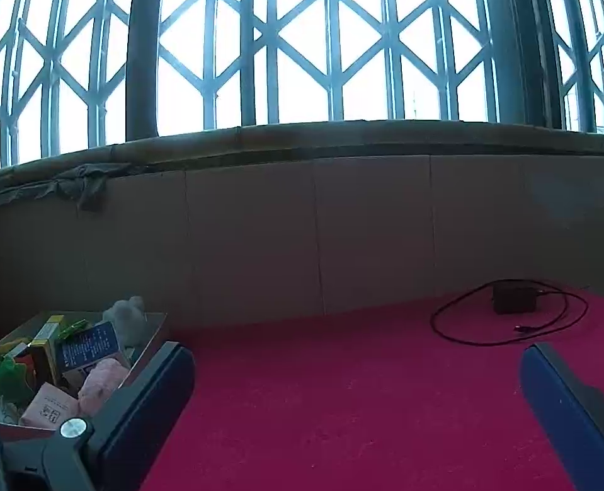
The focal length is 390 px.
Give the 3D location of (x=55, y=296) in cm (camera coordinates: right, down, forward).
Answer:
(-43.7, 9.1, 57.7)

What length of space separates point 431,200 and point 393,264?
0.126 metres

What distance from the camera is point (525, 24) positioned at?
716mm

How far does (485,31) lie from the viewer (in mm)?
810

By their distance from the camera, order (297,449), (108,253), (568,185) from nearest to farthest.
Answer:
(297,449)
(108,253)
(568,185)

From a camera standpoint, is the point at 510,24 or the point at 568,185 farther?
the point at 510,24

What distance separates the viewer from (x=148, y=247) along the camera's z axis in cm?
58.5

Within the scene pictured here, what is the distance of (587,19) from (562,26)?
0.145 m

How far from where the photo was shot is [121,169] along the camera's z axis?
0.571 m

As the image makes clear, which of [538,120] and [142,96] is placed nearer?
[142,96]

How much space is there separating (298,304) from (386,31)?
64.0 centimetres

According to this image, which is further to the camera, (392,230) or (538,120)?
(538,120)

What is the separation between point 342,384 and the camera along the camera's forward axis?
420 mm

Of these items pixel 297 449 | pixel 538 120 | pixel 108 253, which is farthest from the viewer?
pixel 538 120

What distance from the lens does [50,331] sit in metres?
0.389

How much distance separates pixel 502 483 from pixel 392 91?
0.793 m

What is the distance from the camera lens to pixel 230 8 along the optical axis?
0.725 metres

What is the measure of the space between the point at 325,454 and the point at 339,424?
0.148 feet

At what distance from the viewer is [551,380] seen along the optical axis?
81 millimetres

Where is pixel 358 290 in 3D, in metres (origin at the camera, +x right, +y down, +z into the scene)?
(0.092, 0.074, 0.635)

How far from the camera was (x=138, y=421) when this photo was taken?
80 millimetres

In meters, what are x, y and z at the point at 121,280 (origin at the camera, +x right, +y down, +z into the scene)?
(-0.298, 0.059, 0.588)

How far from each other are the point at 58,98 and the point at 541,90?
44.72 inches
